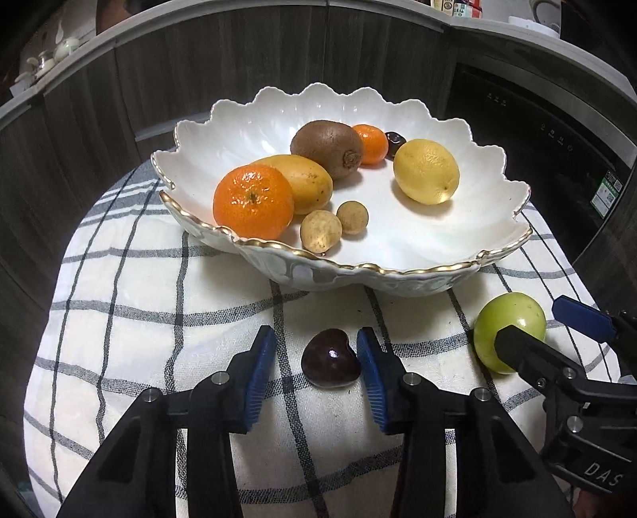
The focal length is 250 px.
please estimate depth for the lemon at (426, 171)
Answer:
15.7 centimetres
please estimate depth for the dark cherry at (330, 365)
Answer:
10.0 centimetres
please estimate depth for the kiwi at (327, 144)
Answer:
16.8 centimetres
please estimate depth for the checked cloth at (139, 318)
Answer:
12.4 centimetres
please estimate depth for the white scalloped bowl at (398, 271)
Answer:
8.1 centimetres
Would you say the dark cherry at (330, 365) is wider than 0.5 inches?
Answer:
Yep
